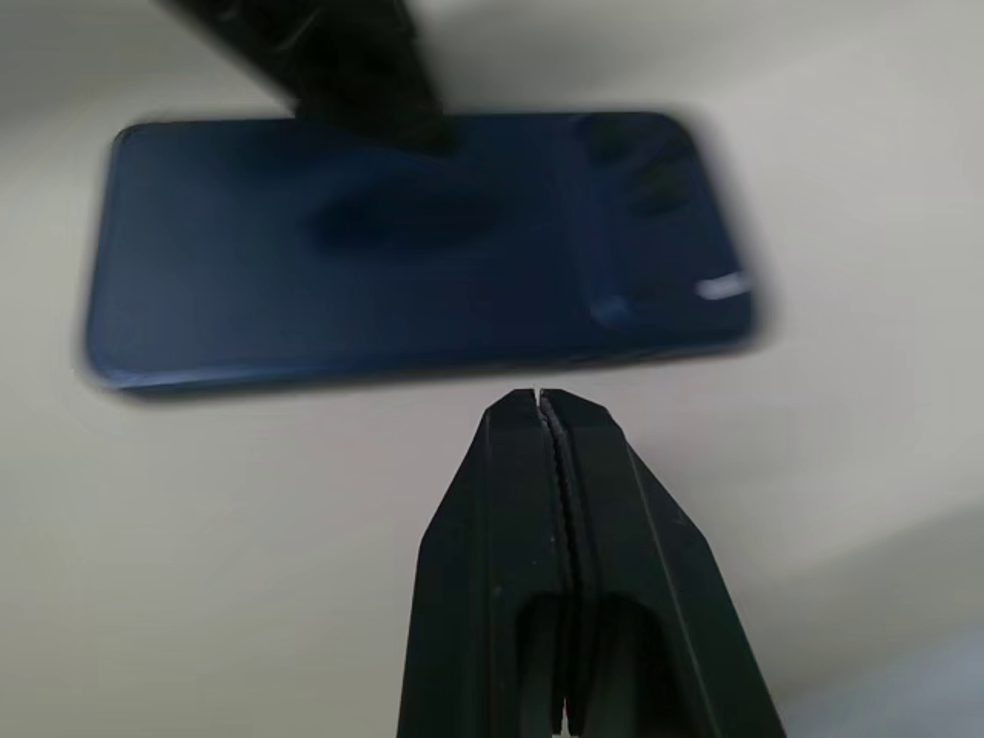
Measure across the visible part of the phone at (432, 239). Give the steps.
Physical size ≈ 15.0 cm
Edge pixels: (95, 260), (723, 221)
Size in the image = √((723 − 95)² + (260 − 221)²) = 629 px
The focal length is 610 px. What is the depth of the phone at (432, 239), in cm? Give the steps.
Distance = focal length × physical size / size in the image = 610 × 15.0 / 629 = 14.5 cm
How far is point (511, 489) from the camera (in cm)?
6.6
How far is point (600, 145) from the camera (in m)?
0.158
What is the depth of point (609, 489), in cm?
6.7
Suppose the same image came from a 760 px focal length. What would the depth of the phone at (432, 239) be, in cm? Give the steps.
Distance = focal length × physical size / size in the image = 760 × 15.0 / 629 = 18.1 cm
